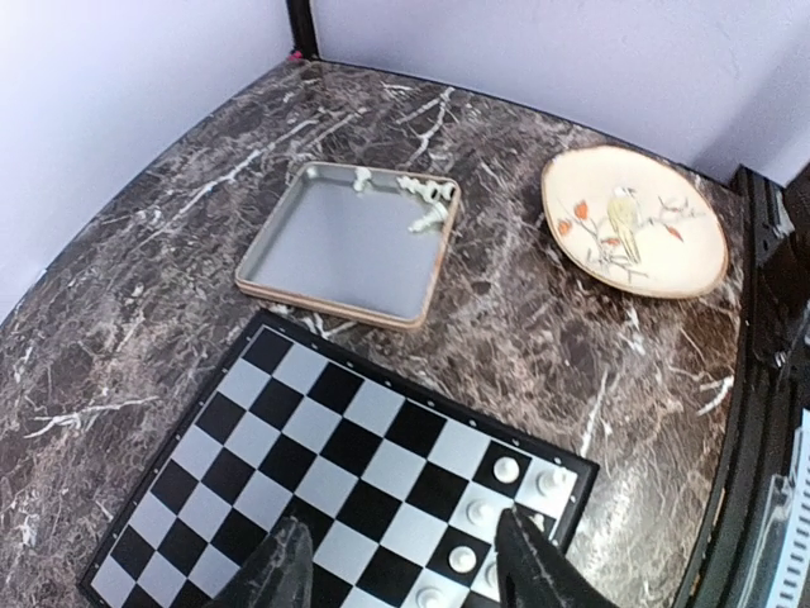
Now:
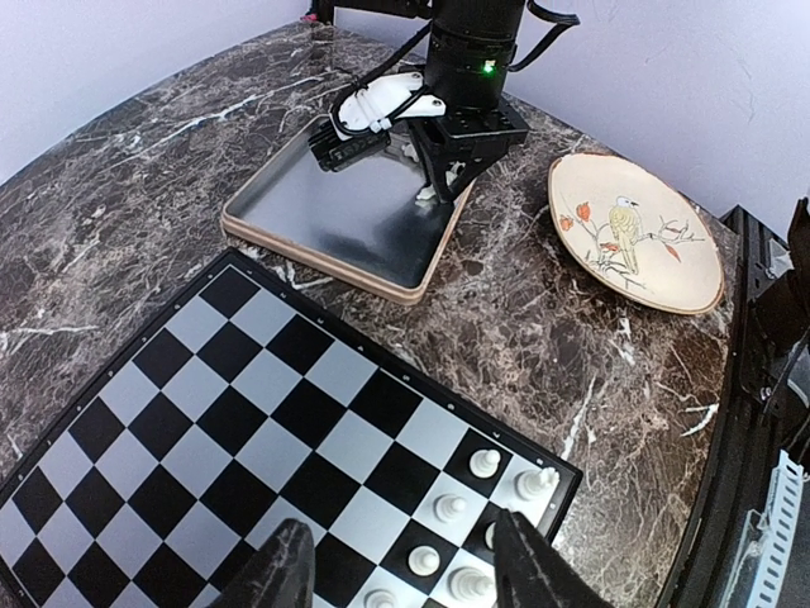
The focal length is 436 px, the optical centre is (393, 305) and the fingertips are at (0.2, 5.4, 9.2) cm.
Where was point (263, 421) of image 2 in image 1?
[313, 459]
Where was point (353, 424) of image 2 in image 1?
[390, 451]
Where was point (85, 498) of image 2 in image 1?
[174, 545]
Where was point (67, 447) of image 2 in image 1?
[152, 505]
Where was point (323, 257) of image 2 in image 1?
[333, 304]
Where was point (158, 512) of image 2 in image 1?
[237, 547]
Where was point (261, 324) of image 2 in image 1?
[299, 375]
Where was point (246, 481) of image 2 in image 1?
[306, 512]
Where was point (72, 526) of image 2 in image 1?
[166, 569]
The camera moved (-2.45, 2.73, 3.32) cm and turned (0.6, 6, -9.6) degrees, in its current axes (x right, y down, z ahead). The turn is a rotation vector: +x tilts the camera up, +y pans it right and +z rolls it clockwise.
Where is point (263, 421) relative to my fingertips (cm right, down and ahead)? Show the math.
Match in image 1: (313, 459)
Lens distortion: too large to triangulate
Depth ≈ 23.2 cm
Right of the camera ≈ -7.4 cm
Down from the camera ≈ 6.5 cm
Offset = (right, down, depth) - fingertips = (-7.4, 6.5, 23.2) - (0.2, 5.4, 9.2) = (-7.6, 1.1, 14.0) cm
Between the fingers? no
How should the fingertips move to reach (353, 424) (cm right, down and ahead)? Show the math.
Match in image 1: (390, 451)
Lens distortion: small
Without the rotation = (390, 451) rotated by (-0.6, -6, 9.6) degrees = (319, 451)
Disparity in x = 319 - 353 = -34 px
Pixels from centre = 319 - 393 = -74 px
Depth = (focal length × move right - pixels from centre × move ahead) / disparity = (436 × (-2.45) - (-74) × 3.32) / (-34) = (-1068.2 - (-245.68)) / (-34) = -822.52 / (-34) = 24.2 cm
Right of the camera ≈ -2.3 cm
Down from the camera ≈ 6.8 cm
Offset = (right, down, depth) - fingertips = (-2.3, 6.8, 24.2) - (0.2, 5.4, 9.2) = (-2.5, 1.4, 15.0) cm
Between the fingers? no
